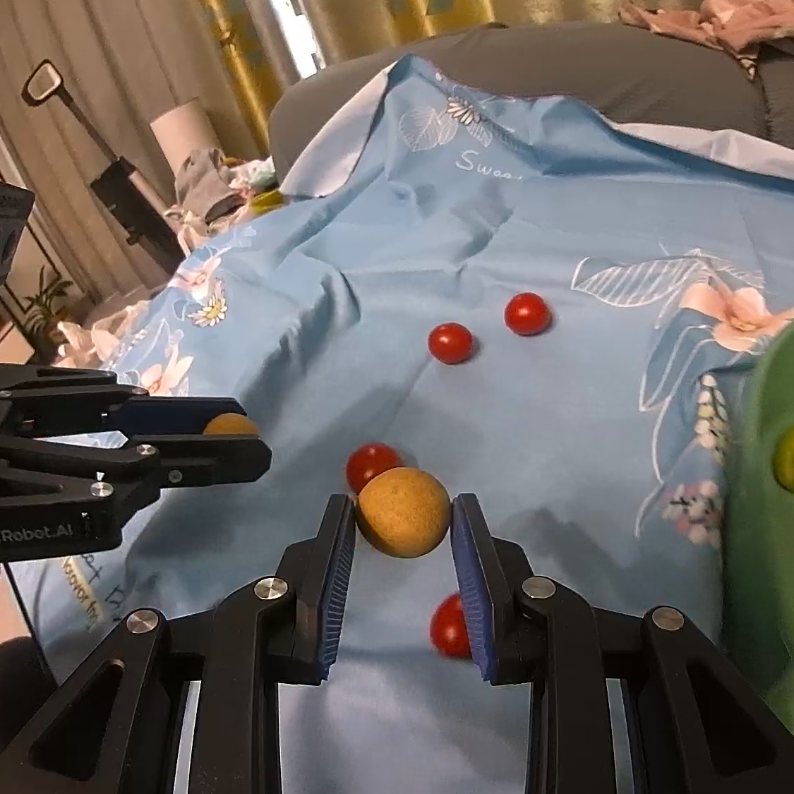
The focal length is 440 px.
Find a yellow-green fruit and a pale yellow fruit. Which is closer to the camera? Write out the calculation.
Yellow-green fruit: at (403, 507), depth ≈ 11.0 cm
Pale yellow fruit: at (226, 424), depth ≈ 16.0 cm
Comparison: 11.0 < 16.0
Answer: yellow-green fruit
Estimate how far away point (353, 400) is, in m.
0.29
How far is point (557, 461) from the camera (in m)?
0.21
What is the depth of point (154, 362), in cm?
39.9
